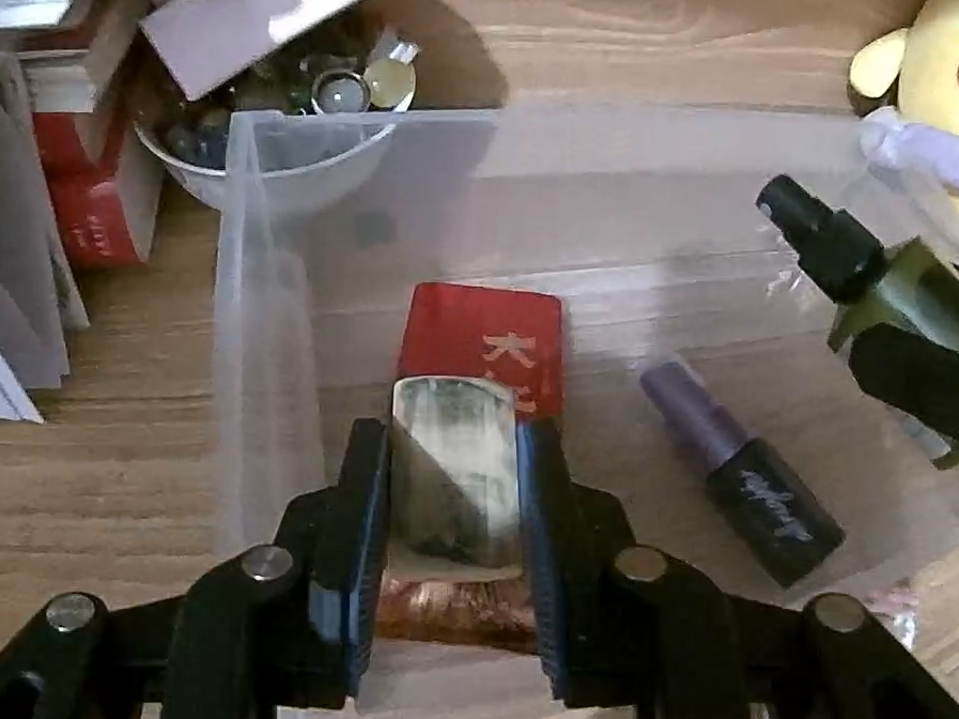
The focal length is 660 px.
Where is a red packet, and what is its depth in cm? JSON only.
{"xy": [477, 332], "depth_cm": 22.6}
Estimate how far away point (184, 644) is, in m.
0.06
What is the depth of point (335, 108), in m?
0.22
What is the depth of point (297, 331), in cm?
21.9
